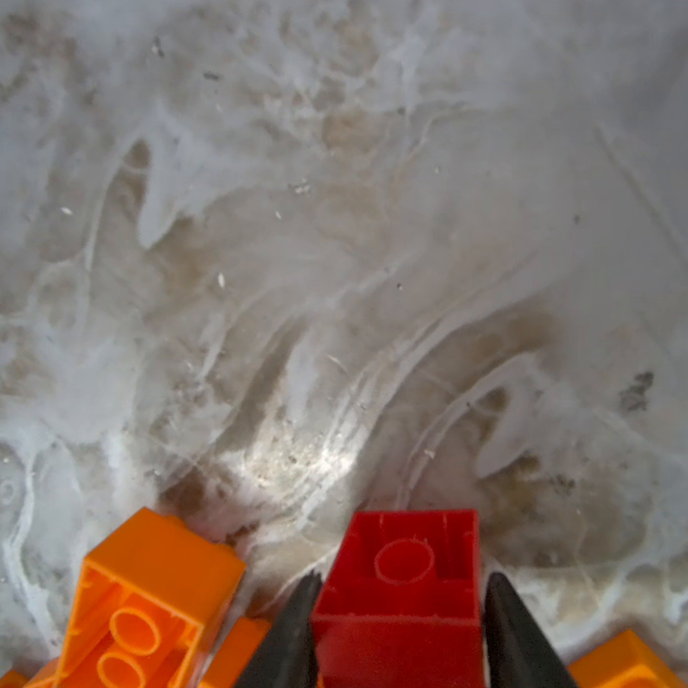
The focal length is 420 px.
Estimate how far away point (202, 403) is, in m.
0.11
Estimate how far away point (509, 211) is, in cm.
8.4
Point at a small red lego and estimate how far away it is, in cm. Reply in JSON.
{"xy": [410, 545], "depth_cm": 9.2}
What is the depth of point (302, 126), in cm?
8.5
